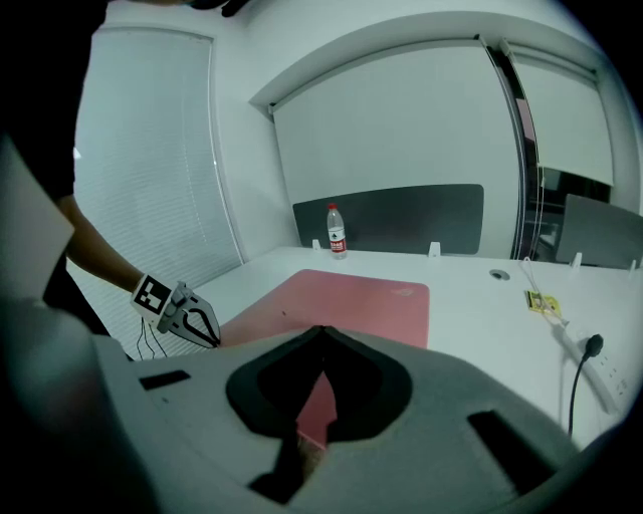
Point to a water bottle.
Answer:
(336, 231)

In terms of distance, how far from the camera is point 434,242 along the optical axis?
0.476 meters

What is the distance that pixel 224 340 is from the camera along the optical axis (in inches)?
11.50

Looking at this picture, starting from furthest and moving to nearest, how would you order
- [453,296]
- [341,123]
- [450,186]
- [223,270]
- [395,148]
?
[223,270]
[341,123]
[395,148]
[450,186]
[453,296]

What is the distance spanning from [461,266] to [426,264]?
122 millimetres

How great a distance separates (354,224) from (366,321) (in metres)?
0.442

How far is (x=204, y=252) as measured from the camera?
2.227ft

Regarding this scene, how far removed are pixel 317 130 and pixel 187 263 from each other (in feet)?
3.311

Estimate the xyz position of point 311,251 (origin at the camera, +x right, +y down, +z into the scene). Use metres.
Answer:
(-0.057, 0.003, 0.812)

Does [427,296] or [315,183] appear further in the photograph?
[315,183]

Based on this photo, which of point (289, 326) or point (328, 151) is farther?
point (328, 151)

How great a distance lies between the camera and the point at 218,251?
2.435 ft

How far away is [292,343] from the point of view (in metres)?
0.081

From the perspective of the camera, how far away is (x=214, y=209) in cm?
71.0

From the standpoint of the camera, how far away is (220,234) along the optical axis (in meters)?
0.748

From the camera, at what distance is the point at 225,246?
0.775 meters

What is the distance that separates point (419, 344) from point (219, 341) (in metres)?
0.389

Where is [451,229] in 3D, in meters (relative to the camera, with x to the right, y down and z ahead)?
(0.447, -0.074, 0.431)
